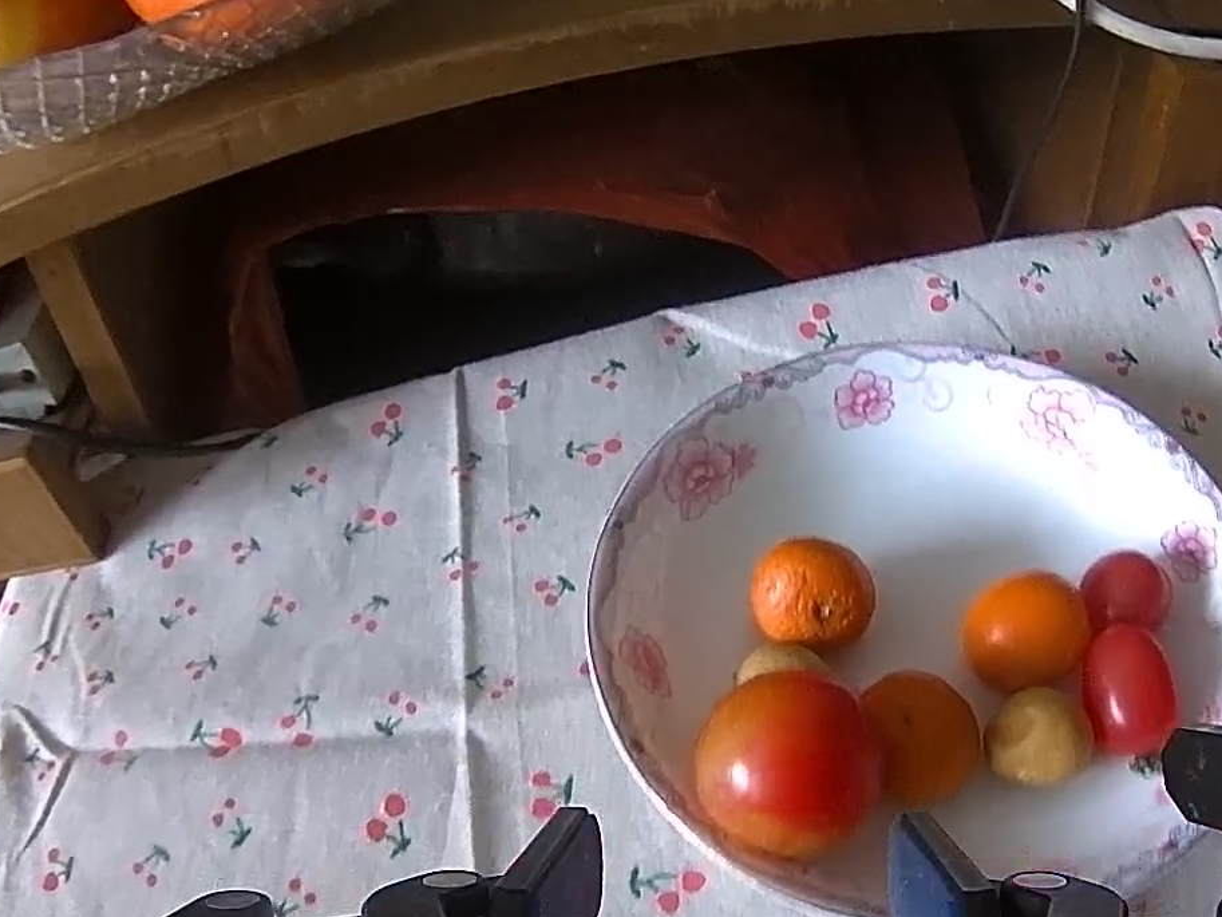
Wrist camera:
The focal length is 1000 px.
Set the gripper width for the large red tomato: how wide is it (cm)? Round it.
4 centimetres
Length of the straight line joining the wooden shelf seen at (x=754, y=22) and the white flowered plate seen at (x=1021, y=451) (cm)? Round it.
16 centimetres
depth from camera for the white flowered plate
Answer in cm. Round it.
31 centimetres
